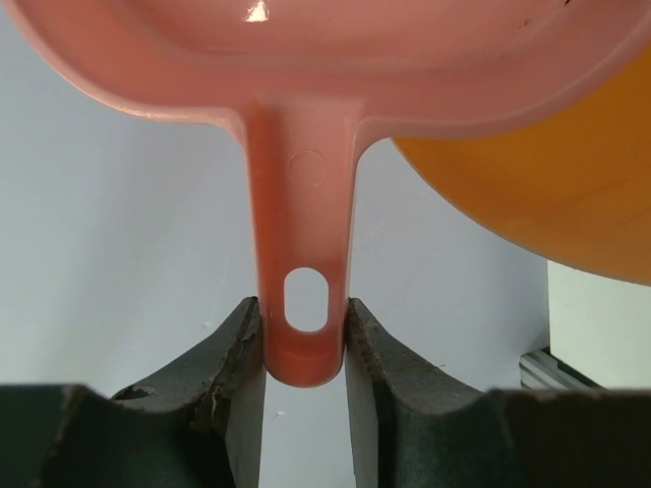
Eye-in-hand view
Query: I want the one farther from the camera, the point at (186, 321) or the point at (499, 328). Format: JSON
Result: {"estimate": "point at (499, 328)"}
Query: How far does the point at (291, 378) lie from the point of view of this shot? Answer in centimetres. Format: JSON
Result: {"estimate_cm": 13.2}
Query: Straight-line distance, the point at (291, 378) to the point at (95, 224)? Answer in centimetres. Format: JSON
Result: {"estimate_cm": 30.2}
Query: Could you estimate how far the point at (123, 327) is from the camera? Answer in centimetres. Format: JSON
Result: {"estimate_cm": 40.0}
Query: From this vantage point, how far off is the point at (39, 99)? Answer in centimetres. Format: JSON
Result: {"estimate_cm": 32.7}
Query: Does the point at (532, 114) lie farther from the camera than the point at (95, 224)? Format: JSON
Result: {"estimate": false}
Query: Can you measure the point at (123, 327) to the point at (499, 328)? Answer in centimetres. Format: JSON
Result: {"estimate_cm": 41.9}
